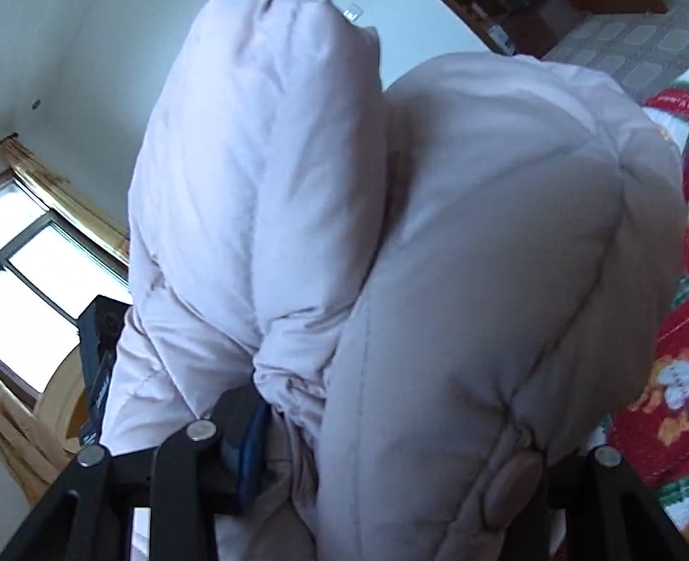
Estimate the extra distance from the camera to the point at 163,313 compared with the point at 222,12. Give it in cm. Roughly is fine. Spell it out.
Three centimetres.

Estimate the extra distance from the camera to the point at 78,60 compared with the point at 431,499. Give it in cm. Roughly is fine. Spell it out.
One hundred eighty-two centimetres.

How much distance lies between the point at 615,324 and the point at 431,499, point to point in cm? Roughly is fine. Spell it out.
Five centimetres.

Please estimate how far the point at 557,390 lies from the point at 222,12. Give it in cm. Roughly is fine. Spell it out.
Twelve centimetres.

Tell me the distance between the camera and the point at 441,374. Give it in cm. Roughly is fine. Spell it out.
Seven centimetres.

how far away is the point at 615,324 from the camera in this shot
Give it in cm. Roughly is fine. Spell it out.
Seven centimetres.

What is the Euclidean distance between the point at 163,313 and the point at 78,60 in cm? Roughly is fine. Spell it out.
Two hundred ninety-nine centimetres.

